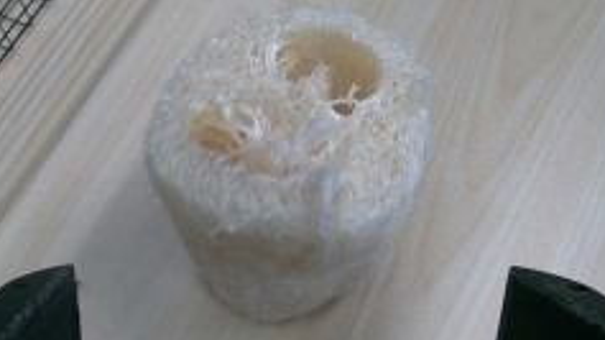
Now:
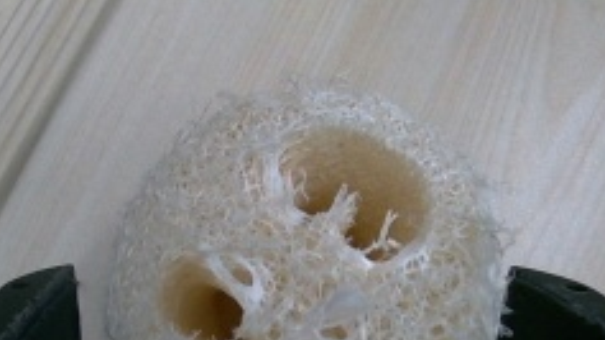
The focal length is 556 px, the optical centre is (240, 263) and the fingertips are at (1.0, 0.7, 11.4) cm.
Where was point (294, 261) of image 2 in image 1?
[284, 108]
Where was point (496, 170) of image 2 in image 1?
[461, 134]
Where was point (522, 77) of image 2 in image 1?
[482, 65]
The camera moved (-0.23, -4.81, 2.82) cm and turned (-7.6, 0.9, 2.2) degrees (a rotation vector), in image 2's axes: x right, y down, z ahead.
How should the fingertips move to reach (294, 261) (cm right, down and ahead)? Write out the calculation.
In image 1: (284, 108)
Lens distortion: small
Corrected for the turn = (284, 108) rotated by (7.6, -0.9, -2.2) degrees = (269, 24)
Parallax in y = 24 - 261 = -237 px
Pixels from centre = 24 - 263 = -239 px
Depth = (focal length * move down - pixels from centre * move ahead) / parallax = (556 * (-4.81) - (-239) * 2.82) / (-237) = (-2674.36 - (-673.98)) / (-237) = -2000.38 / (-237) = 8.4 cm
Right of the camera = (x - centre x) * depth / focal length = (294 - 240) * 8.4 / 556 = 0.8 cm
Down from the camera = (y - centre y) * depth / focal length = (261 - 263) * 8.4 / 556 = 0.0 cm
Offset = (right, down, depth) - fingertips = (0.8, 0.0, 8.4) - (1.0, 0.7, 11.4) = (-0.2, -0.7, -3.0) cm
Would closing now pinch that exact spot? maybe
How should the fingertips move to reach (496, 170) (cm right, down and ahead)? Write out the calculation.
In image 1: (461, 134)
Lens distortion: small
Corrected for the turn = (461, 134) rotated by (7.6, -0.9, -2.2) degrees = (453, 46)
Parallax in y = 46 - 170 = -124 px
Pixels from centre = 46 - 263 = -217 px
Depth = (focal length * move down - pixels from centre * move ahead) / parallax = (556 * (-4.81) - (-217) * 2.82) / (-124) = (-2674.36 - (-611.94)) / (-124) = -2062.42 / (-124) = 16.6 cm
Right of the camera = (x - centre x) * depth / focal length = (496 - 240) * 16.6 / 556 = 7.6 cm
Down from the camera = (y - centre y) * depth / focal length = (170 - 263) * 16.6 / 556 = -2.8 cm
Offset = (right, down, depth) - fingertips = (7.6, -2.8, 16.6) - (1.0, 0.7, 11.4) = (6.6, -3.5, 5.2) cm
Would closing now pinch that exact spot? no
